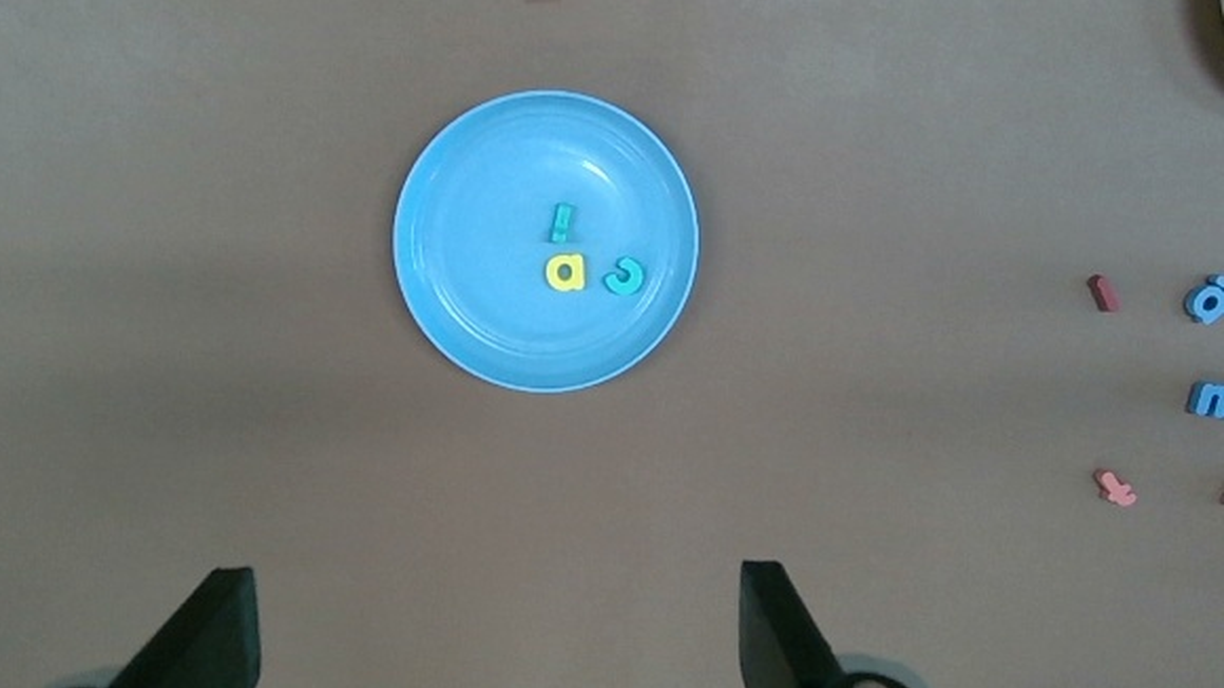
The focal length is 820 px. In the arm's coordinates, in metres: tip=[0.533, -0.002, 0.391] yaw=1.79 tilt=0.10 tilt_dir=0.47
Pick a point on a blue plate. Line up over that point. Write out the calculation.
Blue plate: pixel (545, 222)
Where the gripper would land: (526, 260)
Error right in the image ~ 0.013 m
Error up in the image ~ 0.026 m
Image right, in the arm's axes = (cos(yaw), sin(yaw)) = (cos(1.79), sin(1.79)) = (-0.217, 0.976)
Image up, in the arm's axes = (-sin(yaw), cos(yaw)) = (-0.976, -0.217)
Move = error right * image right + error up * image up = 0.013 * (-0.217, 0.976) + 0.026 * (-0.976, -0.217) = (-0.028, 0.007) m
Goal = tip + move = (0.533, -0.002) + (-0.028, 0.007) = (0.505, 0.005) m
Length of the move = sqrt((-0.028)**2 + 0.007**2) = 0.029 m
Lined up to begin with (within 0.02 m)? 0.029 >= 0.02, so no
